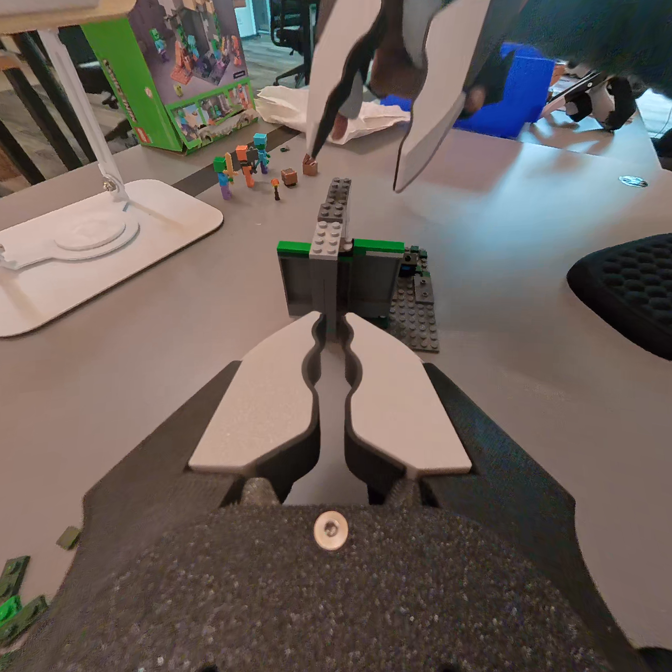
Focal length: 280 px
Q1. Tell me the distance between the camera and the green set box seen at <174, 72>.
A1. 14.9 inches

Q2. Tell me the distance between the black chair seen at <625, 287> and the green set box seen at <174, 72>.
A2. 22.7 inches

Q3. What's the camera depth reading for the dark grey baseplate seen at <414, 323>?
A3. 9.3 inches

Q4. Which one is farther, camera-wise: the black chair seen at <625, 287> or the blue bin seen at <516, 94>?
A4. the blue bin

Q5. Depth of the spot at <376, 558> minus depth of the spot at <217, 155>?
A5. -15.2 inches

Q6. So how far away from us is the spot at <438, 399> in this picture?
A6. 3.2 inches

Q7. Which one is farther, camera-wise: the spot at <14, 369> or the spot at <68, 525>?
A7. the spot at <14, 369>

